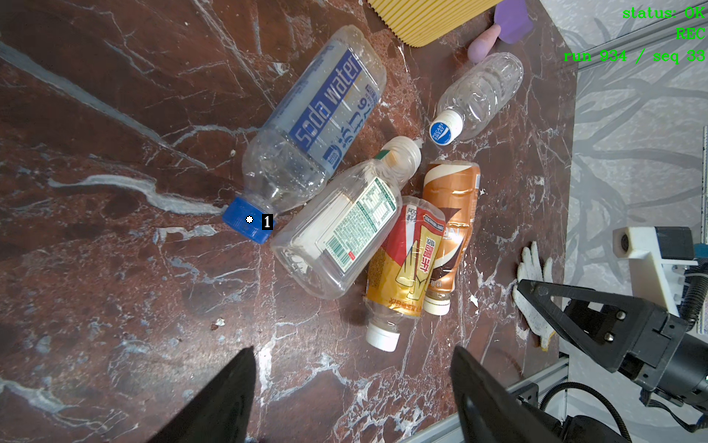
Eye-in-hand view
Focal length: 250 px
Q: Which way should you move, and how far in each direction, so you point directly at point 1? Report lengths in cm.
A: 6.5 cm left, then 1.6 cm up.
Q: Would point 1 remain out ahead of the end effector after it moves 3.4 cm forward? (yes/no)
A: Yes.
